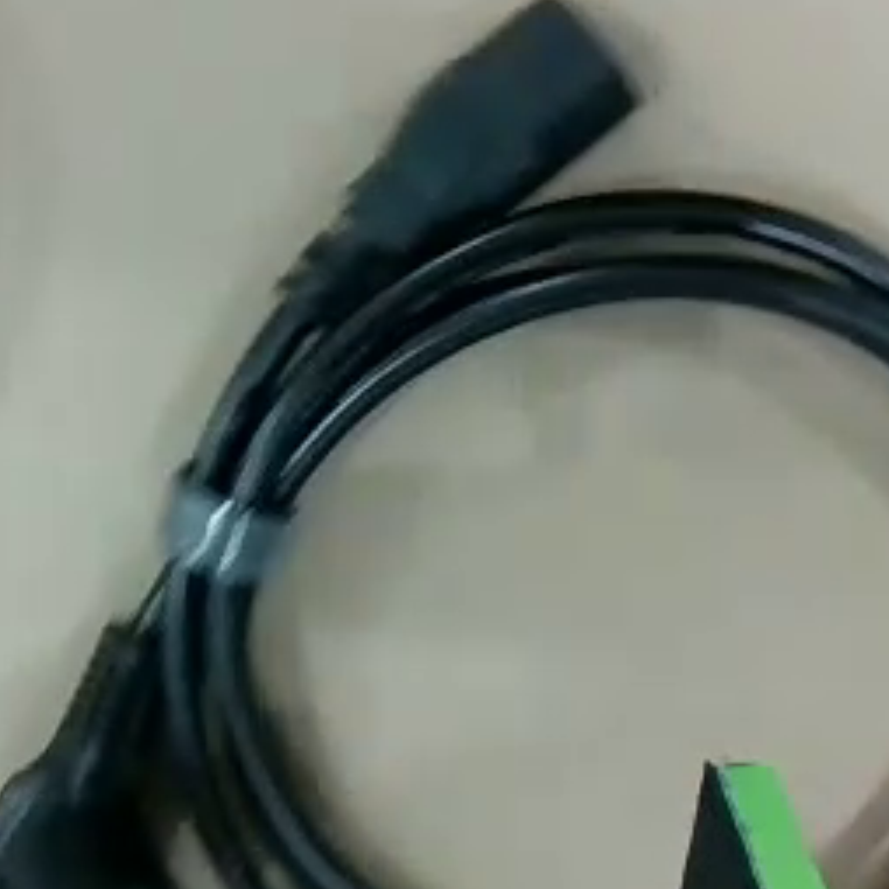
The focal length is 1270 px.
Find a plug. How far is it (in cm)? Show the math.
Position in the image: (512, 113)
Edges: (345, 244), (599, 41)
Span in the image = sqrt((599 - 345)^2 + (244 - 41)^2) = 325 px
True span: about 4.9 cm
Depth = focal length * true span / span in the image = 1270 * 4.9 / 325 = 19.1 cm
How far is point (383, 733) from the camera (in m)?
0.212
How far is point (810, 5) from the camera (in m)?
0.185
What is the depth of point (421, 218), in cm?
18.4
